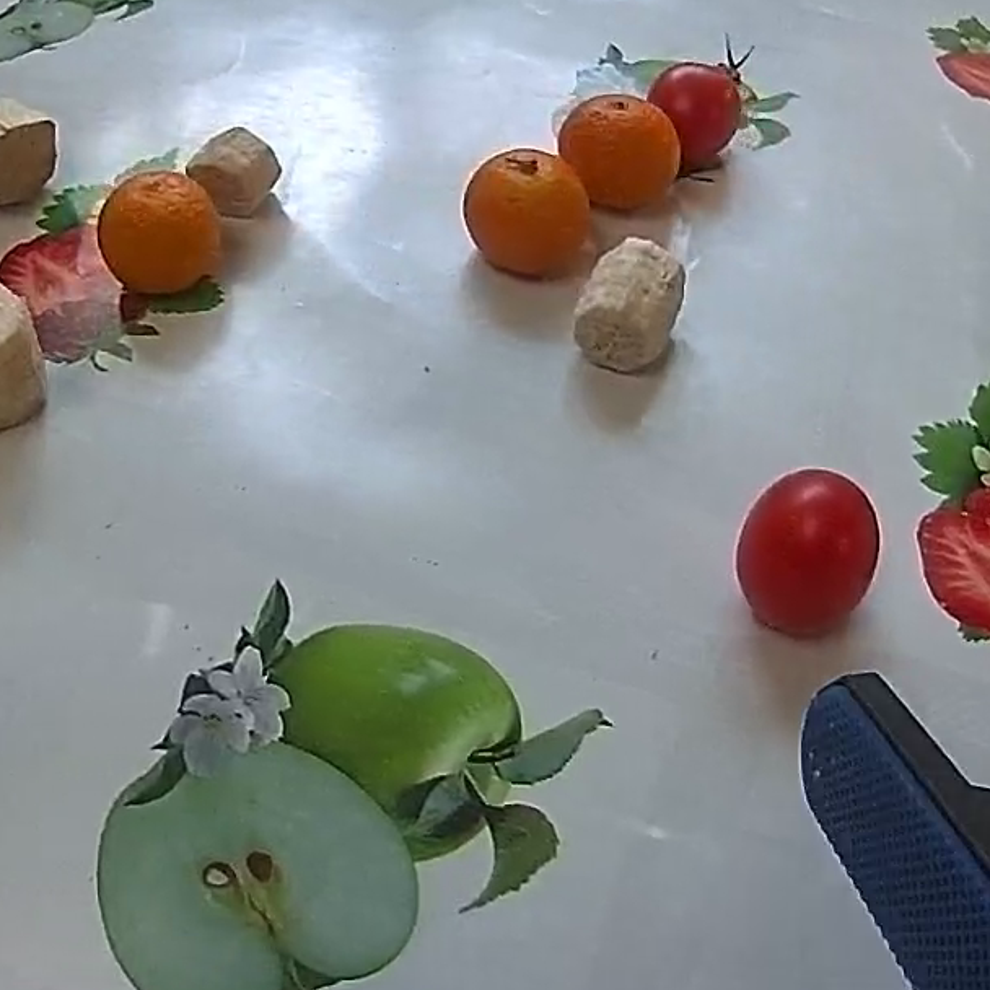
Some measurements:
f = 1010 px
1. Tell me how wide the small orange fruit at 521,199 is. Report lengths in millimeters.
I'd estimate 34 mm.
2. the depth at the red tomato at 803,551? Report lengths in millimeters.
Estimated at 181 mm.
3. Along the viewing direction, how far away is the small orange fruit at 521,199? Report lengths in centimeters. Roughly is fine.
Close to 26 cm.
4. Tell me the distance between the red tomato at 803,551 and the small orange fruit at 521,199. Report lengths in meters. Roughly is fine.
They're about 0.12 m apart.
